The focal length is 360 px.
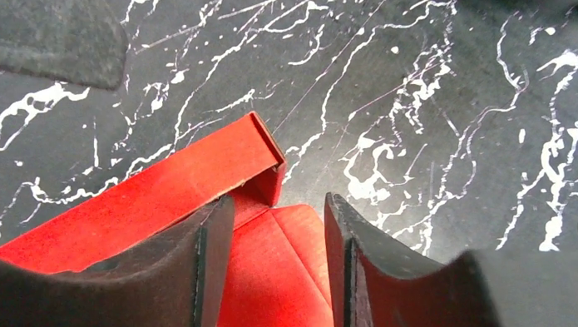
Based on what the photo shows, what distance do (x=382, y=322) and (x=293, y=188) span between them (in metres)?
0.151

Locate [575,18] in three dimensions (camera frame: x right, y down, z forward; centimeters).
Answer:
(22.0, -11.1, 26.9)

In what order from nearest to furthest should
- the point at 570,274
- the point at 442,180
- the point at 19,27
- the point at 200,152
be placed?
the point at 570,274 < the point at 19,27 < the point at 200,152 < the point at 442,180

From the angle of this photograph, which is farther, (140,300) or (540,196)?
(540,196)

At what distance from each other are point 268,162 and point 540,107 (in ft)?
0.711

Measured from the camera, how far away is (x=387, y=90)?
0.779 feet

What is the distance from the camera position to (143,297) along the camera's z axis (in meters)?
0.065

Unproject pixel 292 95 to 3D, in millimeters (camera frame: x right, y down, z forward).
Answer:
(2, -44, 231)

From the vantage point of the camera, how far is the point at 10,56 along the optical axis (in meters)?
0.061

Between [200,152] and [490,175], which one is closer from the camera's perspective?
[200,152]

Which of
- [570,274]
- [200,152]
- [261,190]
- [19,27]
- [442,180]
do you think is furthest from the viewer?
[442,180]

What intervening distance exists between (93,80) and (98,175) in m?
0.154

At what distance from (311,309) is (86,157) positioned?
153mm

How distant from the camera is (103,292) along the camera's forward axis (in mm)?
51

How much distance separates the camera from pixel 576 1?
0.899 feet

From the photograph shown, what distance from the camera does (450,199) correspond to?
8.61 inches

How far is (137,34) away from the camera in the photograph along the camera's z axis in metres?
0.235

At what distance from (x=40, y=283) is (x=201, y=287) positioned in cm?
6.5

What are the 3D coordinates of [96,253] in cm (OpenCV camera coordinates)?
(-6.3, 2.9, 11.8)

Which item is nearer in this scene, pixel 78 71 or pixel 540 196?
pixel 78 71

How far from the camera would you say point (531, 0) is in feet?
0.888

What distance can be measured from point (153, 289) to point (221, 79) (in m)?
0.180

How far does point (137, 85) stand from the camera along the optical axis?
0.737 feet
